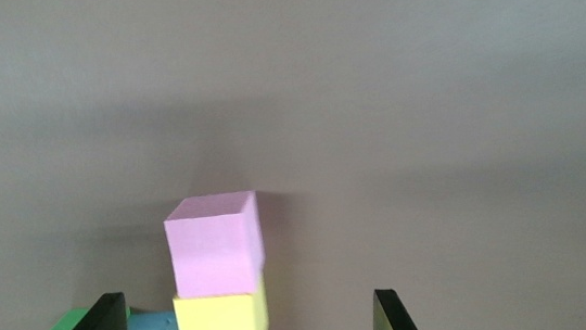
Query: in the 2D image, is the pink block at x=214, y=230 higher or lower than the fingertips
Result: Higher.
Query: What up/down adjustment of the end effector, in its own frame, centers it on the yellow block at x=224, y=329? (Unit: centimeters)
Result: 9.8 down
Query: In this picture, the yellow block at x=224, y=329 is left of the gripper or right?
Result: left
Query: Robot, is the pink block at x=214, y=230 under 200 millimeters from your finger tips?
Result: Yes.
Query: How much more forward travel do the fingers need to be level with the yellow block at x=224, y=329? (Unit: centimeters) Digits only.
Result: 14.6
